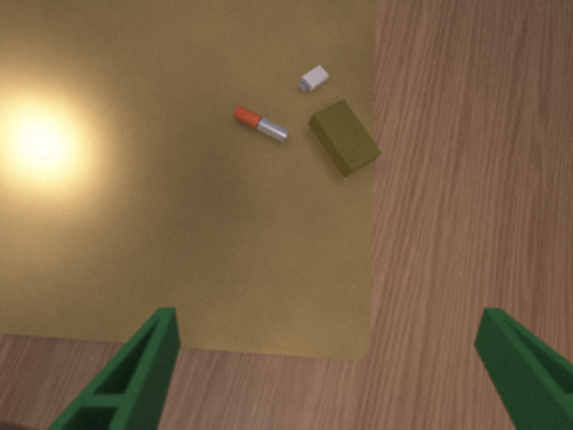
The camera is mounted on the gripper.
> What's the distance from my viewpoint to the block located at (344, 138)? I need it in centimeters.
31.8 centimeters.
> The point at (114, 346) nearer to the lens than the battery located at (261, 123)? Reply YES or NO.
YES.
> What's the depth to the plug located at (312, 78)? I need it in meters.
0.339 meters.
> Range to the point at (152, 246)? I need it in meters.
0.278 meters.
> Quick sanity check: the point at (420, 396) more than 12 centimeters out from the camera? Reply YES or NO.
YES.
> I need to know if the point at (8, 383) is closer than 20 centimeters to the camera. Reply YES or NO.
NO.
